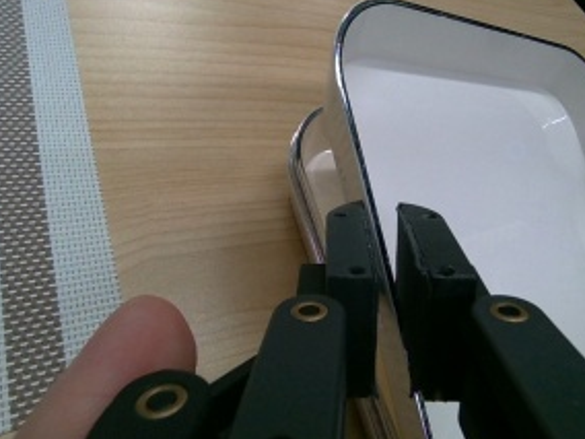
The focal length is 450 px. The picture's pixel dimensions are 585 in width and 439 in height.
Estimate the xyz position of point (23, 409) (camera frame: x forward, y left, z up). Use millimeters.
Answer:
(108, 60, -43)

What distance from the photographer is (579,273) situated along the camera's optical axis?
0.551 feet

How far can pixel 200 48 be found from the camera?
0.192 meters

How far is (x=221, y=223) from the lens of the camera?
15.1 centimetres

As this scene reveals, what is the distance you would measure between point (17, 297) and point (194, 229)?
1.93 inches

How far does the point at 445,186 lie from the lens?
162 millimetres

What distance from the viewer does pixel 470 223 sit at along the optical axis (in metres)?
0.160

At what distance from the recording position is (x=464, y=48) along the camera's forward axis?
17.4cm

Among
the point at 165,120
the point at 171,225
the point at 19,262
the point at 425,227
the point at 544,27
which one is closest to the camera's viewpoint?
the point at 425,227

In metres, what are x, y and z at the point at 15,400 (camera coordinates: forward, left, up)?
(0.108, 0.062, -0.041)

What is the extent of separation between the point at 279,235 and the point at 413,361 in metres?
0.084

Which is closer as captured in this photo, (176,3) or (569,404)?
(569,404)

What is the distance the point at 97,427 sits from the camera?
53mm

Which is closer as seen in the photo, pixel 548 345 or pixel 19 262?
pixel 548 345

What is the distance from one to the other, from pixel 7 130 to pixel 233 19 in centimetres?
11.1

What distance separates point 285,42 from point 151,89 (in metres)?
0.076

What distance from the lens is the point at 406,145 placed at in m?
0.163

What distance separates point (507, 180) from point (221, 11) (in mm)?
149

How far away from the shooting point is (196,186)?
0.156m

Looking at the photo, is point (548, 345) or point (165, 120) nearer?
point (548, 345)

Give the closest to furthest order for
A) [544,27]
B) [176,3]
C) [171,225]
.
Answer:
[171,225]
[176,3]
[544,27]

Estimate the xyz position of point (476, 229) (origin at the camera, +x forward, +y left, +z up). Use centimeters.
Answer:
(16.0, -6.8, -0.4)
